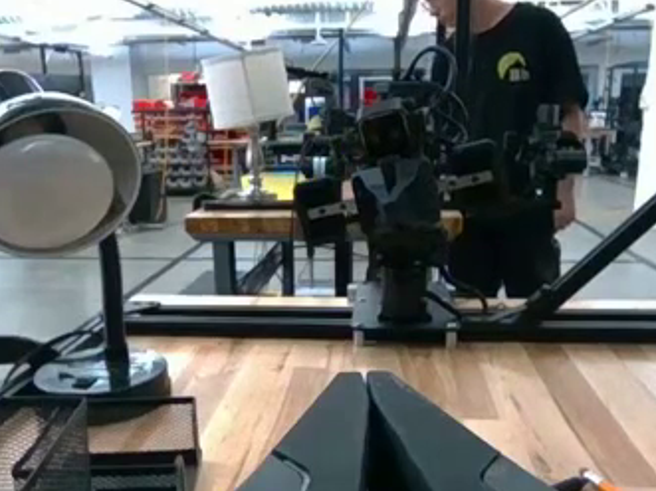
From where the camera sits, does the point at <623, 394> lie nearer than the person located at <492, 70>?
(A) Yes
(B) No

A

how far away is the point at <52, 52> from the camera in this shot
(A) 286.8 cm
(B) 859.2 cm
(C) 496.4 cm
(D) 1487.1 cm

C

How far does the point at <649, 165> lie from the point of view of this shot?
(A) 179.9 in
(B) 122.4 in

A

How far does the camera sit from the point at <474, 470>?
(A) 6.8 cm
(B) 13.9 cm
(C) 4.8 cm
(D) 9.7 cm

A

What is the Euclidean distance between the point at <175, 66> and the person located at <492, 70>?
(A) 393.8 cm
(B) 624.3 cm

A

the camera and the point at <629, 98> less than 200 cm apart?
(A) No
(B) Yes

A

